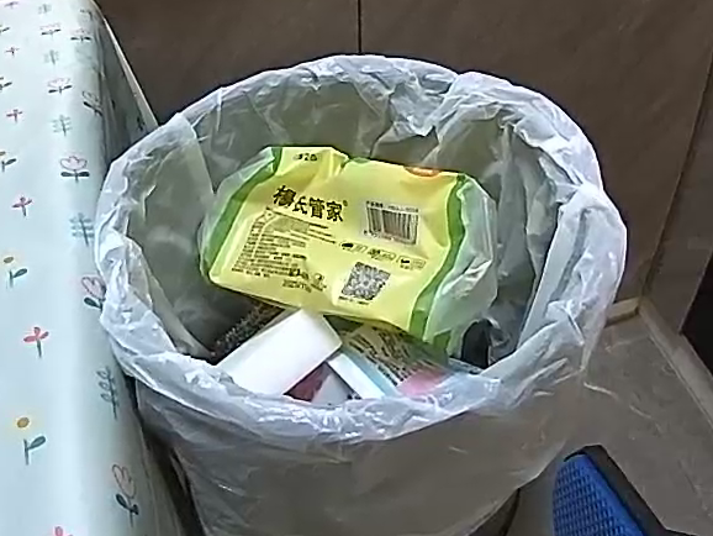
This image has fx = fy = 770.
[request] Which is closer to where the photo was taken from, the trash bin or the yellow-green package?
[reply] trash bin
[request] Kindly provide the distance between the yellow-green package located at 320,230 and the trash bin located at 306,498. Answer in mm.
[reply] 161
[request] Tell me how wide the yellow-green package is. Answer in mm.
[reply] 86
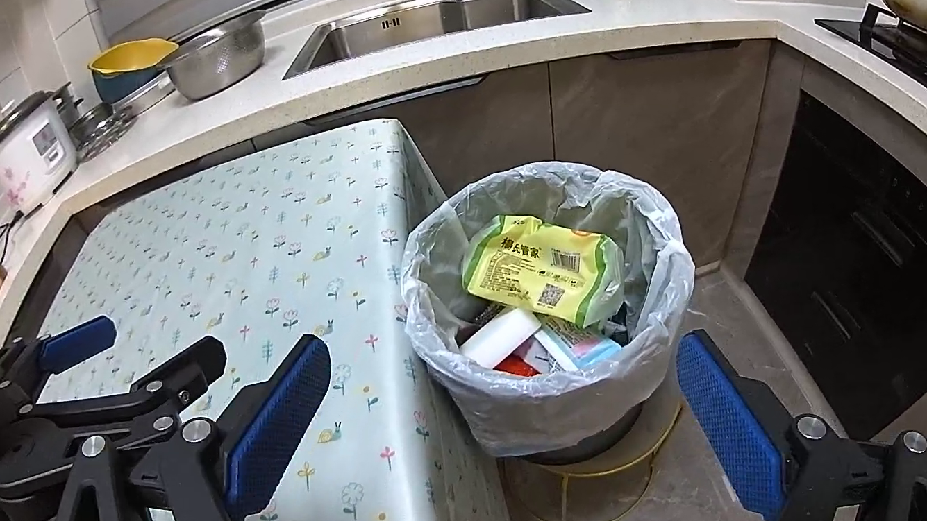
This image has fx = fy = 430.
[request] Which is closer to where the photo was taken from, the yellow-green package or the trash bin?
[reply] trash bin
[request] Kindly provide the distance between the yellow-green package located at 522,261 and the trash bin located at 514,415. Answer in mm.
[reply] 166
